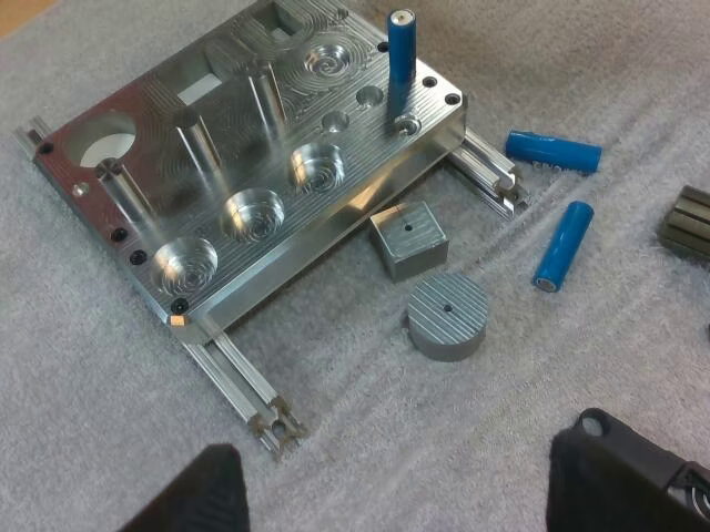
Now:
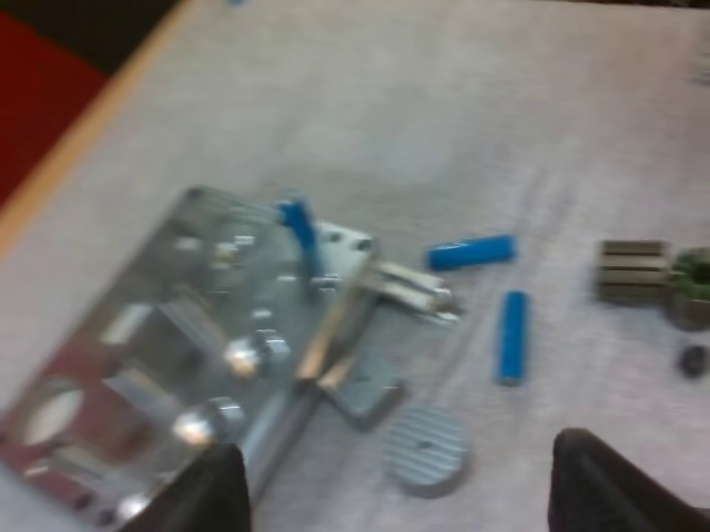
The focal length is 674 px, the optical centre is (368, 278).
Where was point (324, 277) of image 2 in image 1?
[404, 116]
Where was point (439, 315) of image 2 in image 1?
[498, 198]
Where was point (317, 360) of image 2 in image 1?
[369, 195]
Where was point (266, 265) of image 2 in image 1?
[354, 85]
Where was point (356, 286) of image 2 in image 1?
[436, 139]
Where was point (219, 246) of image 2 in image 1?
[311, 47]
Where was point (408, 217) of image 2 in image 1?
[502, 95]
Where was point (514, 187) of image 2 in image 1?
[618, 105]
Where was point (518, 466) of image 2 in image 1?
[524, 359]
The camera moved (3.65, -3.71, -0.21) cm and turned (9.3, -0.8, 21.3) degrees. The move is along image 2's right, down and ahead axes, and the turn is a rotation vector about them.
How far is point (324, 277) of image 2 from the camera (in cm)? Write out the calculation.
Same point in image 1: (404, 116)
Lens distortion: small
Without the rotation = (404, 116) rotated by (-9.3, 0.8, -21.3) degrees = (372, 222)
Shift in y = 222 - 277 = -55 px
Pixels from centre = 222 - 278 = -56 px
Depth = (focal length · move down - pixels from centre · move ahead) / shift = (674 · (-3.71) - (-56) · (-0.21)) / (-55) = (-2500.54 - 11.76) / (-55) = -2512.3 / (-55) = 45.7 cm
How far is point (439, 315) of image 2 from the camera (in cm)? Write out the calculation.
Same point in image 1: (498, 198)
Lens distortion: small
Without the rotation = (498, 198) rotated by (-9.3, 0.8, -21.3) degrees = (488, 262)
Shift in y = 262 - 315 = -53 px
Pixels from centre = 262 - 278 = -16 px
Depth = (focal length · move down - pixels from centre · move ahead) / shift = (674 · (-3.71) - (-16) · (-0.21)) / (-53) = (-2500.54 - 3.36) / (-53) = -2503.9 / (-53) = 47.2 cm
